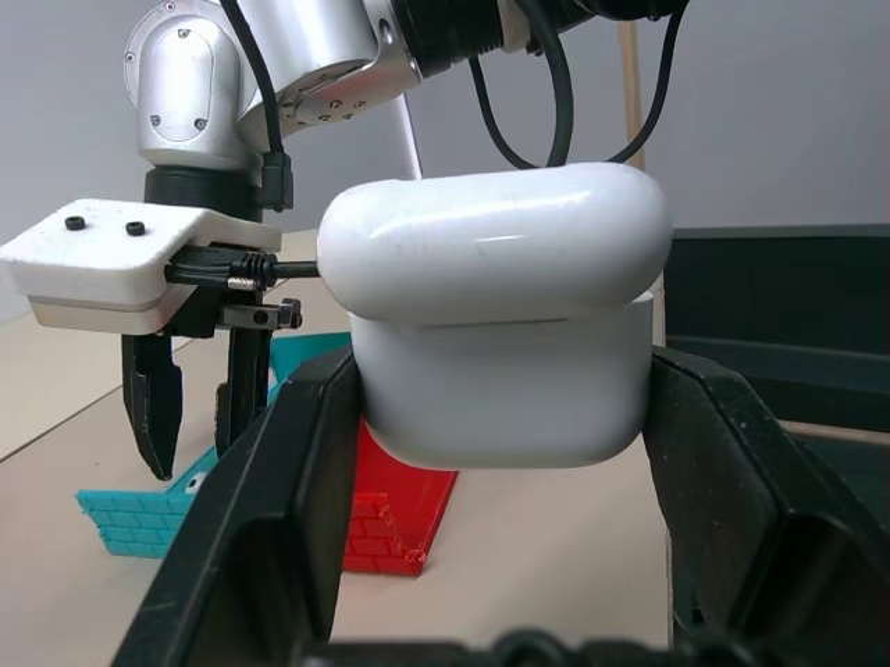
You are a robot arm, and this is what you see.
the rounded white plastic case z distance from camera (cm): 8
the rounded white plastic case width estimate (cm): 5
